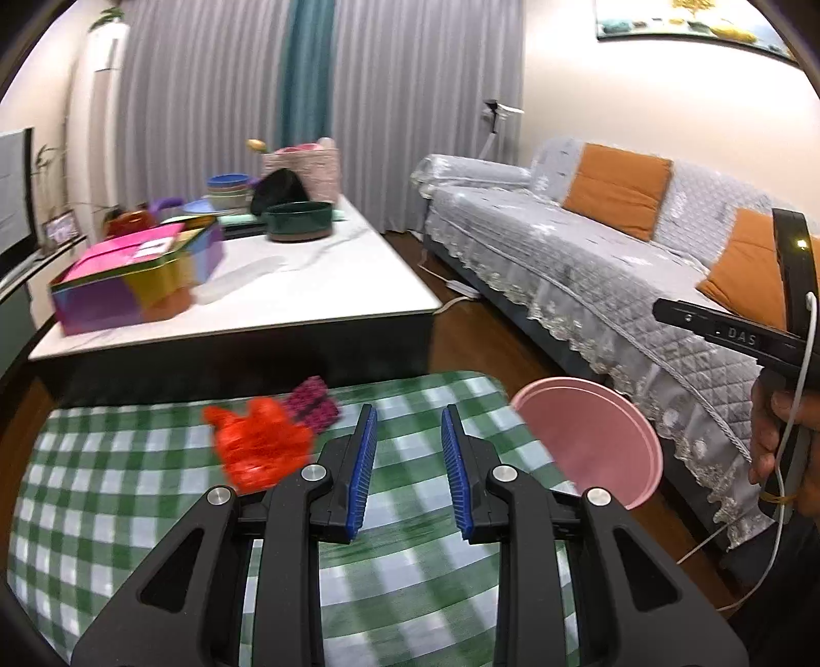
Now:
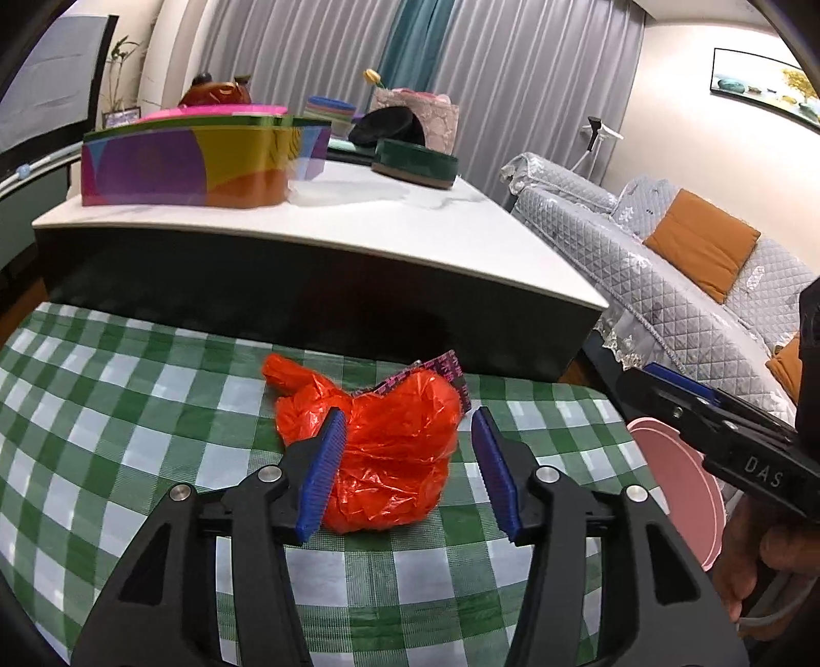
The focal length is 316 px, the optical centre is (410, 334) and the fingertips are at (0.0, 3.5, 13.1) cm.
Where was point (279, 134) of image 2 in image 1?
[174, 265]
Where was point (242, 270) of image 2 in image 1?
[178, 359]
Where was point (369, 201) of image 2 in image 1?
[252, 281]
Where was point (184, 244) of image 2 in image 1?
[139, 352]
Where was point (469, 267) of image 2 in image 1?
[325, 317]
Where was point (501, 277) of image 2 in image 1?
[351, 316]
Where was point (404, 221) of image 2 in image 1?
[281, 288]
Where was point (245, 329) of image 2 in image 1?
[192, 393]
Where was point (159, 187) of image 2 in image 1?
[112, 316]
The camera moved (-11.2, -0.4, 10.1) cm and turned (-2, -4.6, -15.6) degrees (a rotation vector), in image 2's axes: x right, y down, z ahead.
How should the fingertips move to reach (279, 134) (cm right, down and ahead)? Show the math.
Match in image 1: (174, 265)
Lens distortion: large, but it mostly cancels out here
Without the rotation = (174, 265) rotated by (2, 4.6, 15.6) degrees = (236, 202)
Disparity in y = 202 − 134 = 68 px
Pixels from centre = 202 − 334 = -132 px
Depth = (focal length × move down − pixels from centre × move ahead) ÷ disparity = (316 × (-0.4) − (-132) × 10.1) ÷ 68 = (-126.4 − (-1333.2)) ÷ 68 = 1206.8 ÷ 68 = 17.7 cm
Right of the camera ≈ -9.3 cm
Down from the camera ≈ -14.2 cm
Offset = (right, down, depth) − fingertips = (-9.3, -14.2, 17.7) − (0.0, 3.5, 13.1) = (-9.3, -17.7, 4.6) cm
Would closing now pinch that exact spot? no
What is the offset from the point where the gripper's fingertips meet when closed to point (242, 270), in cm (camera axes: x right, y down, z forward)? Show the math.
Match in image 1: (178, 359)
Lens distortion: too large to triangulate
Depth by eye ≈ 19.5 cm
Right of the camera ≈ -11.7 cm
Down from the camera ≈ -4.5 cm
Offset = (right, down, depth) − fingertips = (-11.7, -4.5, 19.5) − (0.0, 3.5, 13.1) = (-11.7, -8.0, 6.4) cm
Would closing now pinch that exact spot? no
